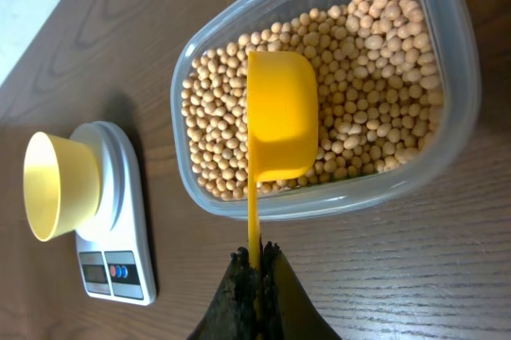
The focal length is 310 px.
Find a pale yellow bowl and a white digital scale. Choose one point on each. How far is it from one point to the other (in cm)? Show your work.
Pale yellow bowl: at (61, 179), depth ≈ 29.7 cm
White digital scale: at (114, 261), depth ≈ 35.6 cm
Gap in the image plane ≈ 10.1 cm
Depth gap = 35.6 - 29.7 = 5.9 cm
Total distance = √(gap in the image plane² + depth gap²) = √(10.1² + 5.9²) = 11.7 cm
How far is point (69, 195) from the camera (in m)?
0.303
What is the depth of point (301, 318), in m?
0.060
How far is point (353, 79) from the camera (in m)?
0.162
